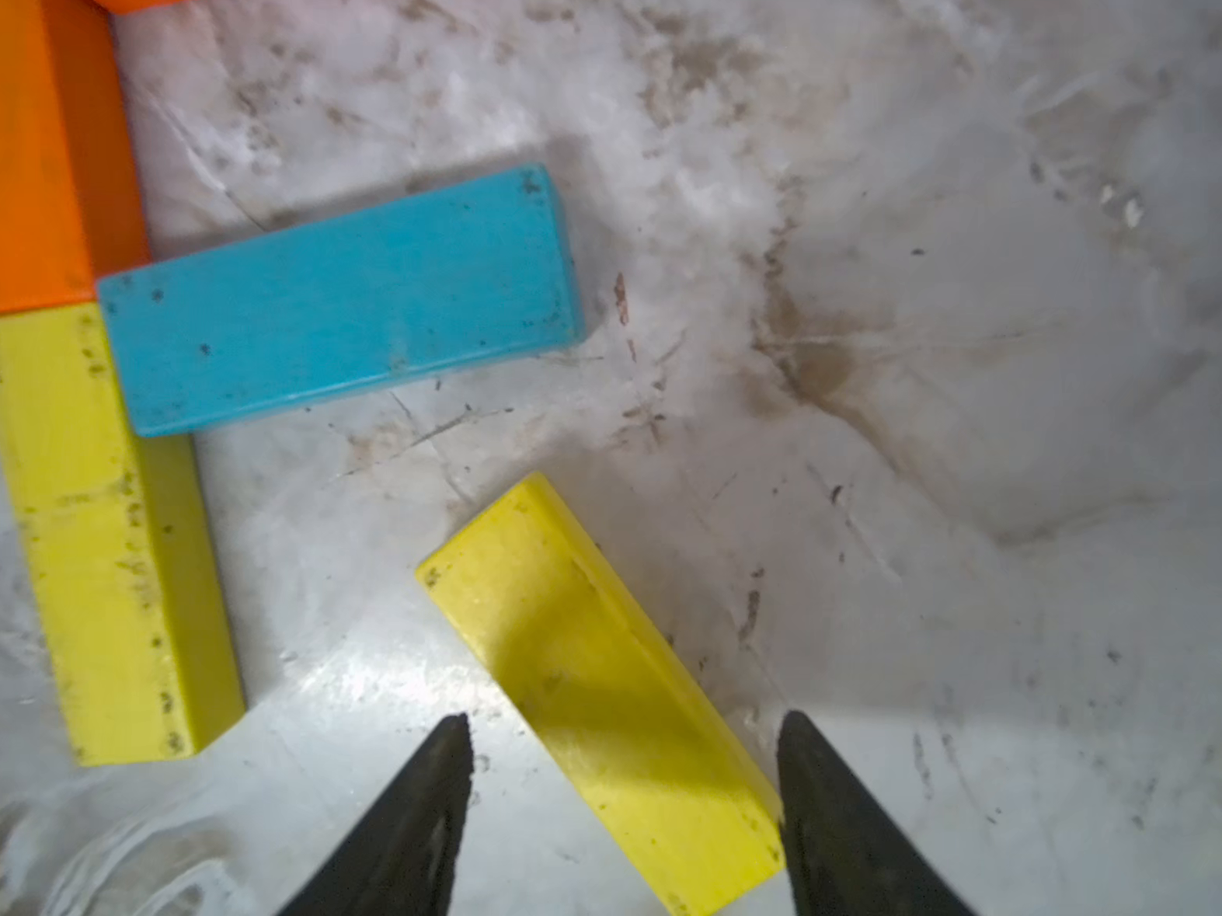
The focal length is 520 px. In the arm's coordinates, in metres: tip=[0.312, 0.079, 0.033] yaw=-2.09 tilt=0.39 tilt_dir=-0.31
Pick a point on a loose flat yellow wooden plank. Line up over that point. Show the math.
Loose flat yellow wooden plank: pixel (594, 677)
Going straight down, the gripper lands at: (631, 725)
Gap right in the picture ≈ -0.007 m
Gap up in the picture ≈ 0.009 m
Picture right, in the arm's axes = (cos(yaw), sin(yaw)) = (cos(-2.09), sin(-2.09)) = (-0.496, -0.868)
Picture up, in the arm's axes = (-sin(yaw), cos(yaw)) = (0.868, -0.496)
Move = gap right · picture right + gap up · picture up = -0.007 · (-0.496, -0.868) + 0.009 · (0.868, -0.496) = (0.011, 0.002) m
New position = tip + move = (0.312, 0.079) + (0.011, 0.002) = (0.323, 0.081) m
Length of the move = √(0.011² + 0.002²) = 0.011 m
Lined up before moving (within 0.02 m)? 0.011 < 0.02, so yes
